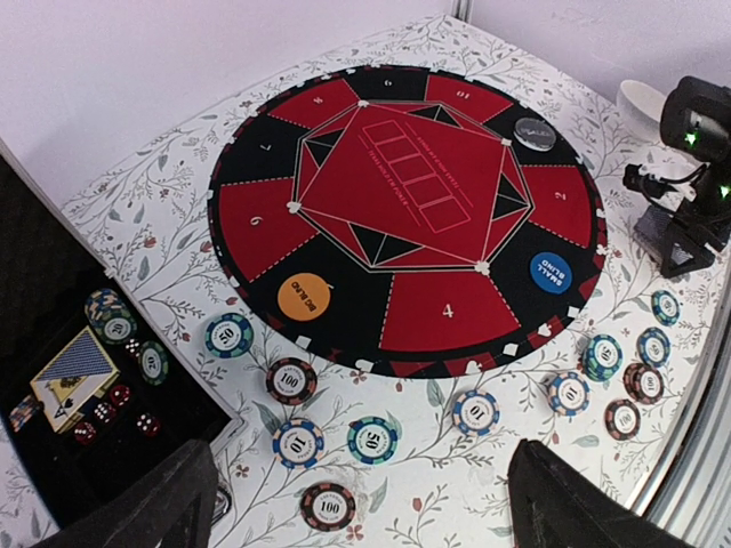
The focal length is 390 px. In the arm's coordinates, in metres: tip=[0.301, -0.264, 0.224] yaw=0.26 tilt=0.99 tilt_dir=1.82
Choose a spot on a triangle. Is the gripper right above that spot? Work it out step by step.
Triangle: pixel (371, 240)
Spot straight below the gripper: (359, 477)
Offset right in the picture ≈ 0.012 m
Offset up in the picture ≈ 0.224 m
Picture right, in the arm's axes = (cos(yaw), sin(yaw)) = (cos(0.26), sin(0.26)) = (0.966, 0.257)
Picture up, in the arm's axes = (-sin(yaw), cos(yaw)) = (-0.257, 0.966)
Move = offset right × picture right + offset up × picture up = 0.012 × (0.966, 0.257) + 0.224 × (-0.257, 0.966) = (-0.046, 0.219) m
Target = tip + move = (0.301, -0.264) + (-0.046, 0.219) = (0.255, -0.045) m
Distance to move = √((-0.046)² + 0.219²) = 0.224 m
Lined up (within 0.02 m)? 0.224 ≥ 0.02, so no
